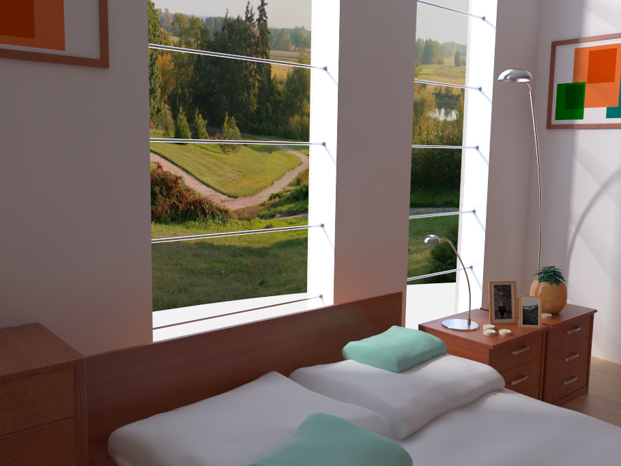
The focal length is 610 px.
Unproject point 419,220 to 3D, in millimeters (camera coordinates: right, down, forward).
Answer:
(986, -118, 5473)

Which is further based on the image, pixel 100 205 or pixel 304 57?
pixel 304 57

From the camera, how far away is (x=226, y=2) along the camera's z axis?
14.8 feet

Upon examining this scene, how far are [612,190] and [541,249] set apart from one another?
0.56m

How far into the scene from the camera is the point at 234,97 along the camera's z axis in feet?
15.3

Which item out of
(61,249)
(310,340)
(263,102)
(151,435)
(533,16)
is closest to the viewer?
(151,435)

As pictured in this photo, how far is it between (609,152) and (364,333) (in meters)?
1.89

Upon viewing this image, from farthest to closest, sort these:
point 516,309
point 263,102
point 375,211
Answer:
point 263,102 → point 375,211 → point 516,309

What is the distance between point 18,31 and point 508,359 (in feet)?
7.08

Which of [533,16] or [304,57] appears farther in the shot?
[304,57]

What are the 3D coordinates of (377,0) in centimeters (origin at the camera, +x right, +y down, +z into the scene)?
(30, -106, 275)

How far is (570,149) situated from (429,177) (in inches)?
75.9

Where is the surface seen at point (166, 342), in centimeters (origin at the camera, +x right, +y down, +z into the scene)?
(-47, 36, 197)

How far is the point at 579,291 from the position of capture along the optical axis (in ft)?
11.8

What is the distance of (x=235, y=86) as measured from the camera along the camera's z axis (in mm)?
4639

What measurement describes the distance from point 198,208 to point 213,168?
1.06ft

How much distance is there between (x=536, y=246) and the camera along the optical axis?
379 cm

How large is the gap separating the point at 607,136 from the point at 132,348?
112 inches

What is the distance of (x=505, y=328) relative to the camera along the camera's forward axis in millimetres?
2629

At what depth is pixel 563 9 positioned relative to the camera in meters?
3.53

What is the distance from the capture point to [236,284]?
192 inches

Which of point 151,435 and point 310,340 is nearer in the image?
point 151,435

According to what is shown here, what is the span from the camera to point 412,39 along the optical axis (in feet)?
9.62
